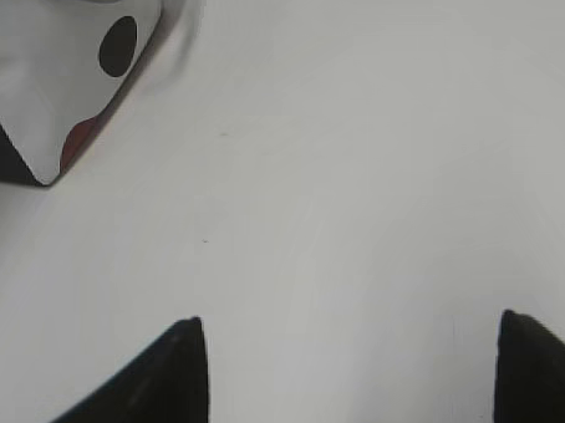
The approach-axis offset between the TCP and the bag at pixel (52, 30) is 12.9 in.
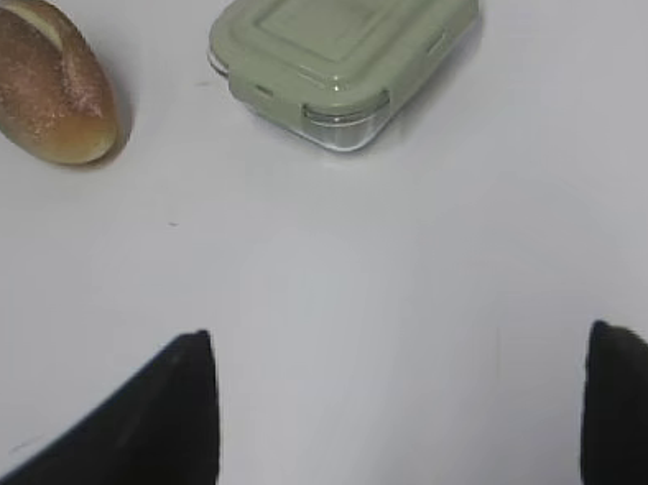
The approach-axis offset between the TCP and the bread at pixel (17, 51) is 11.8 in.
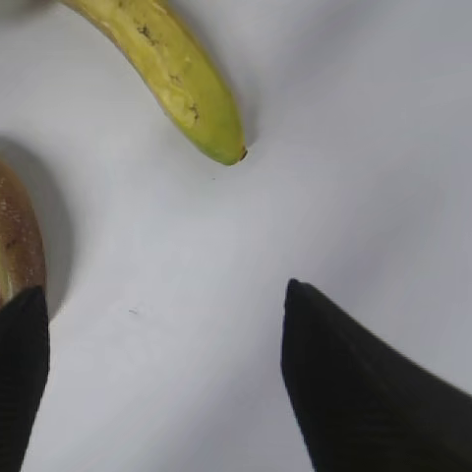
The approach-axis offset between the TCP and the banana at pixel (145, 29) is 6.7 in.
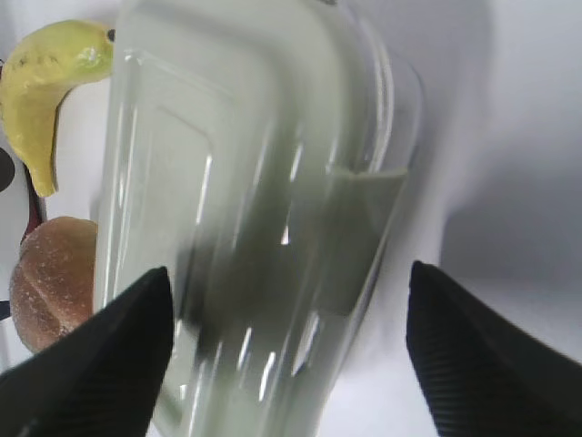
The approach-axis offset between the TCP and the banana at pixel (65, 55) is 6.2 in.
